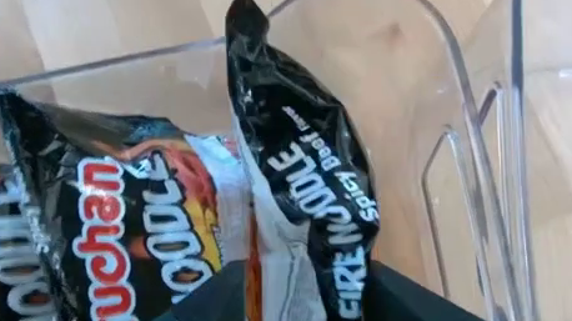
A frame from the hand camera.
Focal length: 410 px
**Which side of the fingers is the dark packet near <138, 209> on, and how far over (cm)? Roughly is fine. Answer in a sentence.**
Centering the tool tip on the dark packet near <138, 209> calls for a sideways translation of 6 cm to the left.

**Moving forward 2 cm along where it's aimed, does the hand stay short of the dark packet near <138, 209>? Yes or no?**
Yes.

